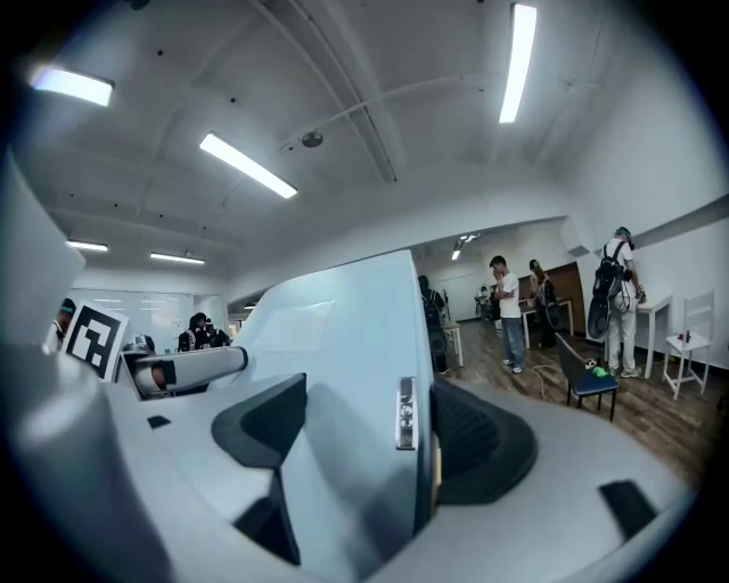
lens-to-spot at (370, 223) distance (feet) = 10
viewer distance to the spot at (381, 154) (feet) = 7
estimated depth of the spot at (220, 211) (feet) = 9
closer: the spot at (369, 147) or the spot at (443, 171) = spot at (369, 147)
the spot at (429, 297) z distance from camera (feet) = 9
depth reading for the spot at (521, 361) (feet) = 7
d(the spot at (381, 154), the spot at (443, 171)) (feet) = 4
